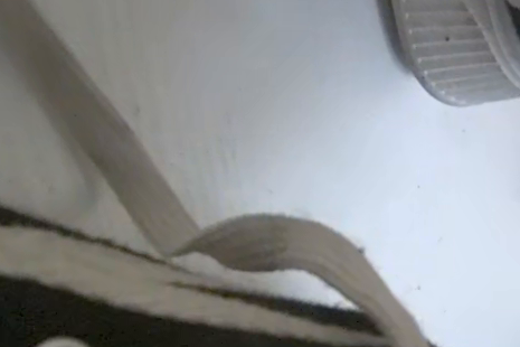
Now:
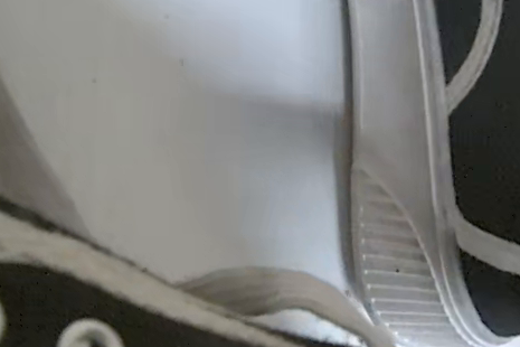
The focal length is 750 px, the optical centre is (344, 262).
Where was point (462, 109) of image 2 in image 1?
out of view
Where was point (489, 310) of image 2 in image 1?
out of view
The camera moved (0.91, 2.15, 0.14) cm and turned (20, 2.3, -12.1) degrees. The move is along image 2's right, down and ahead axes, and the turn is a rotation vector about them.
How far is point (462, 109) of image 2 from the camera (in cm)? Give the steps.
Same point in image 1: out of view, so can't triangulate
Estimated depth ≈ 19.9 cm
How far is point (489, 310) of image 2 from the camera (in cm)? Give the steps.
Same point in image 1: out of view, so can't triangulate
Estimated depth ≈ 22.5 cm
